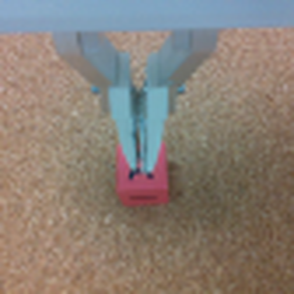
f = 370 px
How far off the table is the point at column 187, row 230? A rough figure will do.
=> approx. 0 millimetres
